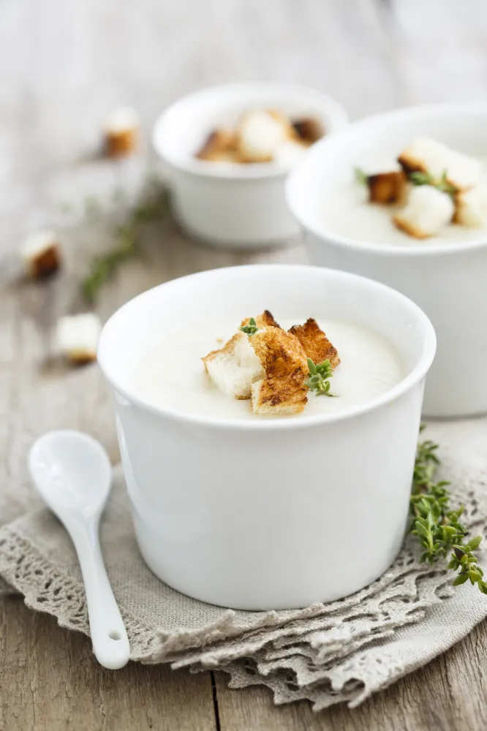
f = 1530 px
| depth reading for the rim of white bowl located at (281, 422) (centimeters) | 38.2 |
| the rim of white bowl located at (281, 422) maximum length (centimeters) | 8.6 |
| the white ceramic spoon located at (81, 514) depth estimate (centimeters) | 45.8 |
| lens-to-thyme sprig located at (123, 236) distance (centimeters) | 65.6 |
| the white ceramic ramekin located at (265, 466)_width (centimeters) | 9.1 |
